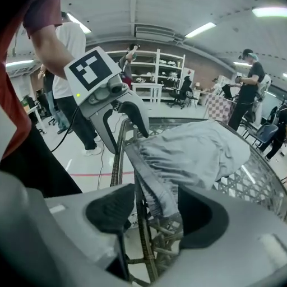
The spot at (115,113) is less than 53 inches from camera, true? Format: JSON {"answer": false}
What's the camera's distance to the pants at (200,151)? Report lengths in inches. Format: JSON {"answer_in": 8.4}
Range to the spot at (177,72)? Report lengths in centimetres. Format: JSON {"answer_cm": 264.2}
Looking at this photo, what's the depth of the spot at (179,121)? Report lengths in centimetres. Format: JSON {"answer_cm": 39.0}
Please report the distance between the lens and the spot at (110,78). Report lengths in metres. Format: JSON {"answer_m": 0.117}
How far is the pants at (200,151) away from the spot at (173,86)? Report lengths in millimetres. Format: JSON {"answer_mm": 3983}
